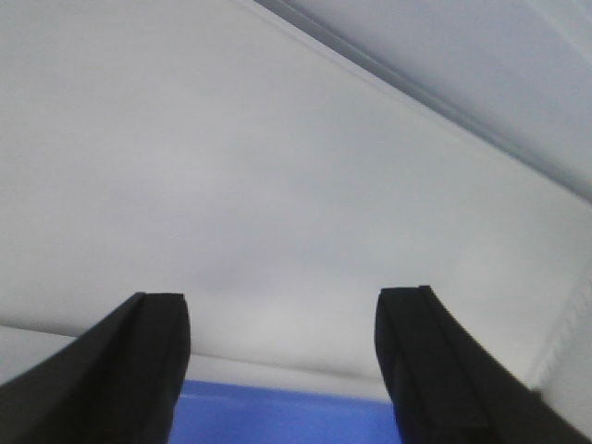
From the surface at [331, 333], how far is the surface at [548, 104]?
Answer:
0.308 m
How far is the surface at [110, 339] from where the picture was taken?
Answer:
0.087 m
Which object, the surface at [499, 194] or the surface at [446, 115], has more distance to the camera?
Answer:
the surface at [499, 194]
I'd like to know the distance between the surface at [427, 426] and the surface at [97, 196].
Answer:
0.292 m
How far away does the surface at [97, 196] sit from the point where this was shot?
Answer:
0.318 m
